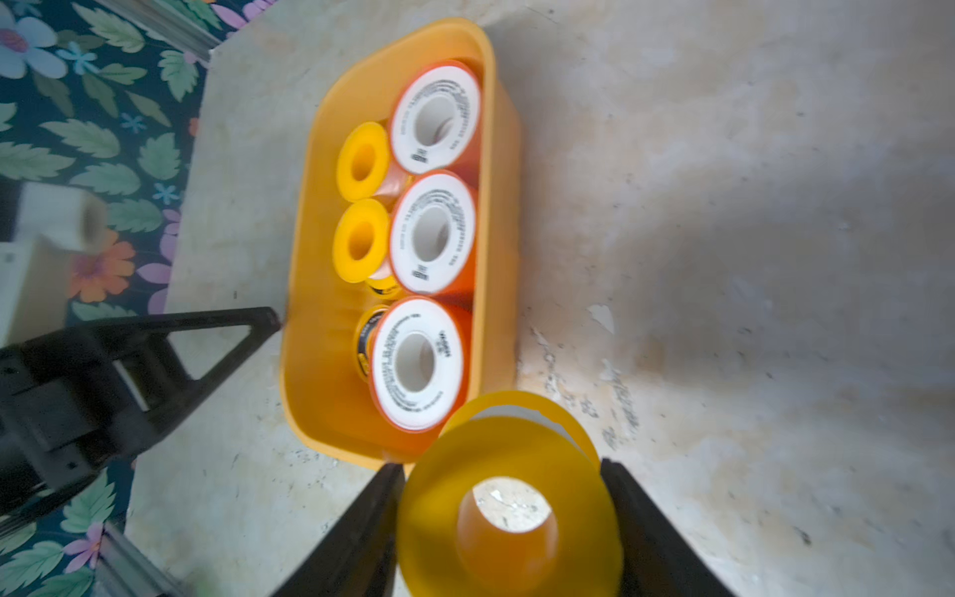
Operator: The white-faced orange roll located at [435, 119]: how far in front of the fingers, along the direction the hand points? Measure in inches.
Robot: 7.2 inches
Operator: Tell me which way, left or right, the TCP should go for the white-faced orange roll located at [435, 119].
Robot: left
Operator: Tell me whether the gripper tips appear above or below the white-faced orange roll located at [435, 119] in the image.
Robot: below
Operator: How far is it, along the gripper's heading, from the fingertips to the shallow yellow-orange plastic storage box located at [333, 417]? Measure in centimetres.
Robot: 10.0 centimetres
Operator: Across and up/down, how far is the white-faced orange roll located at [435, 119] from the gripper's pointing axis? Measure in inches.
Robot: left: 1.5 inches, then up: 3.3 inches
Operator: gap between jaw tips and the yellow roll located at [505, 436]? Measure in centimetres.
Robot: 2.5 centimetres
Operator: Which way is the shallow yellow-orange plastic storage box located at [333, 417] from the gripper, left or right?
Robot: left
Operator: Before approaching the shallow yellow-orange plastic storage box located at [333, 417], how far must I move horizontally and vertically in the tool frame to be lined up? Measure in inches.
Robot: left: 4.1 inches, then down: 3.2 inches
